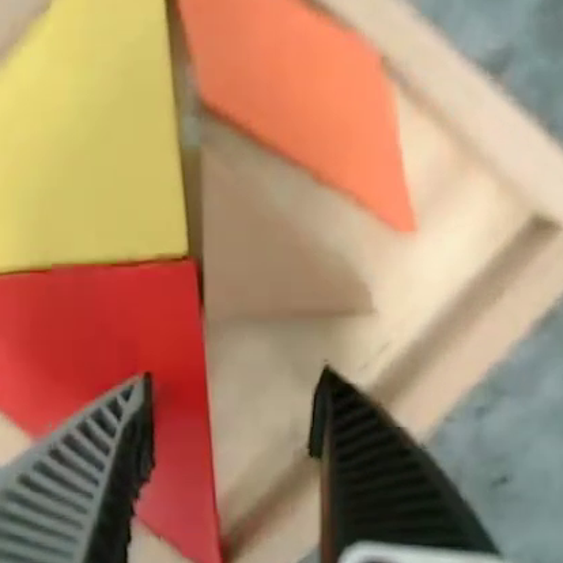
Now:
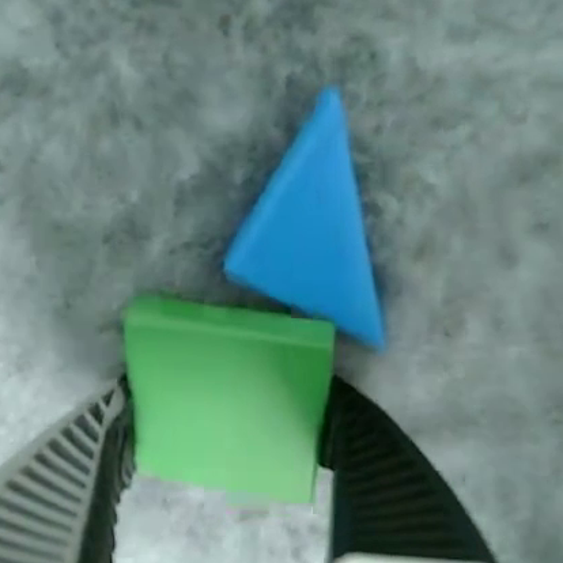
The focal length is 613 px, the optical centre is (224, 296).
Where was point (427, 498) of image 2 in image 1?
on the gripper
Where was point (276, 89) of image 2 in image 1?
out of view
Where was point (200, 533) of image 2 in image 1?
out of view
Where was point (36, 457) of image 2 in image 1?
on the gripper
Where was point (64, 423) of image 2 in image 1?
on the gripper
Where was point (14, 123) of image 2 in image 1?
out of view
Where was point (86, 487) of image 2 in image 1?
on the gripper
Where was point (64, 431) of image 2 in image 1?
on the gripper
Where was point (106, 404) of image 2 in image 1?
on the gripper
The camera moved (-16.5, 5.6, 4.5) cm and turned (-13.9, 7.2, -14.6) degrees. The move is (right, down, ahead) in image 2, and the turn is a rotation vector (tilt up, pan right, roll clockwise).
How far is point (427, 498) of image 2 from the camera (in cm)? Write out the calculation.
Same point in image 1: it moves with the camera, so can't triangulate
Estimated depth: about 8.9 cm
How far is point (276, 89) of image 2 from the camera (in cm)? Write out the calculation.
Same point in image 1: out of view, so can't triangulate
Estimated depth: about 10.3 cm
